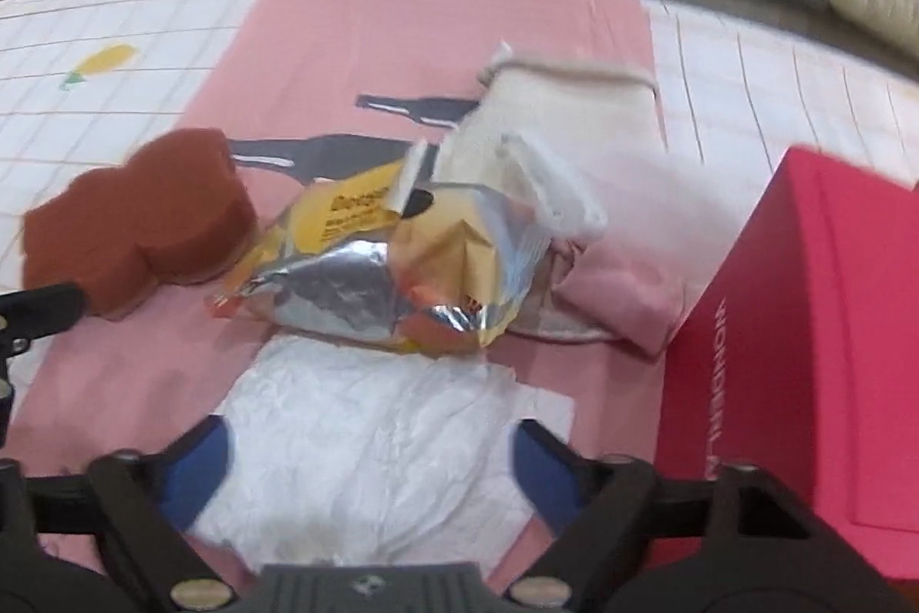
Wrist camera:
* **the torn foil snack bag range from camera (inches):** 7.8
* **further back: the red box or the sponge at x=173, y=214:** sponge
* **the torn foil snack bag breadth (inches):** 2.7
